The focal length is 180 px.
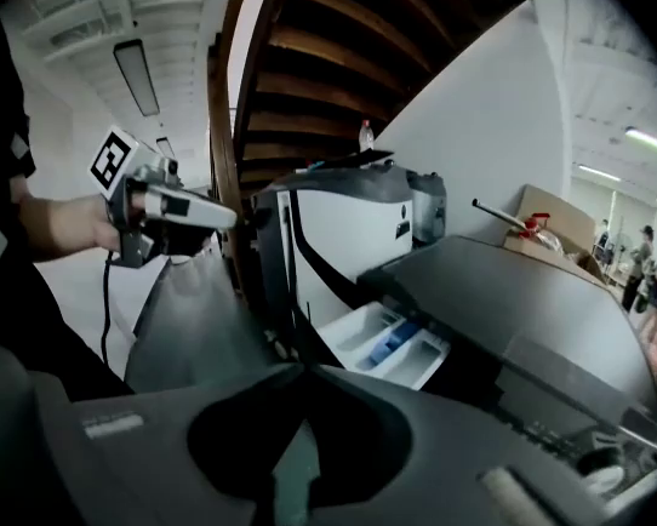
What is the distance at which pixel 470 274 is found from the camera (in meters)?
0.344

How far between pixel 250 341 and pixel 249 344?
40mm

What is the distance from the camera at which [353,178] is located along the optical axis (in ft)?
1.741

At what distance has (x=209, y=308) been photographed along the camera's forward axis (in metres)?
1.612

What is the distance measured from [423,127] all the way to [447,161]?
13.78 inches

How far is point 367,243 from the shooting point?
57.9 centimetres

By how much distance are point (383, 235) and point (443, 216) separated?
91.3 cm

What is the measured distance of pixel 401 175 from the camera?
2.108 feet

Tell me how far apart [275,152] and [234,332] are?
155.9 centimetres

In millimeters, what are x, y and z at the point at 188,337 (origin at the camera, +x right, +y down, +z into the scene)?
(-1185, 636, 1217)

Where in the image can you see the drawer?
[389, 343]

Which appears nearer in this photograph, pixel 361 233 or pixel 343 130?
pixel 361 233

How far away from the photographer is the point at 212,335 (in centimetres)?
128.1

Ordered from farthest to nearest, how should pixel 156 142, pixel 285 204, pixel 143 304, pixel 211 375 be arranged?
pixel 156 142, pixel 143 304, pixel 211 375, pixel 285 204

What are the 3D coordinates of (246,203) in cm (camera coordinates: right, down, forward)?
(-82.2, -62.5, 170.8)

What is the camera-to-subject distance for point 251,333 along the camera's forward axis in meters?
1.323

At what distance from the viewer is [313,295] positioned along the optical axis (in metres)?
0.705

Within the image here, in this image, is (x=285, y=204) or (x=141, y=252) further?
(x=285, y=204)
